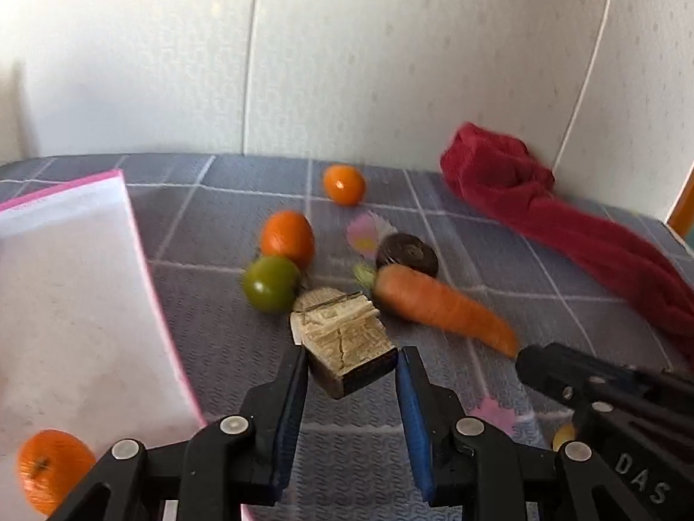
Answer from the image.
Does the green tomato @ (271,283) have a width larger than 5 cm? no
Does the carrot @ (442,306) have a width larger than 6 cm? no
Which is closer to where the photo was taken from, the pink-rimmed white tray @ (56,297) or the red towel @ (590,250)? The pink-rimmed white tray is closest.
What distance separates the green tomato @ (271,283) from the camera (cm)? Roughly is fine. Roughly 20 cm.
Range to the pale cut root chunk @ (344,342) (cm)? Roughly is fine. Maybe 12 cm.
Give me the depth of the carrot @ (442,306). Give it in cm. Roughly is fine. Around 21 cm.
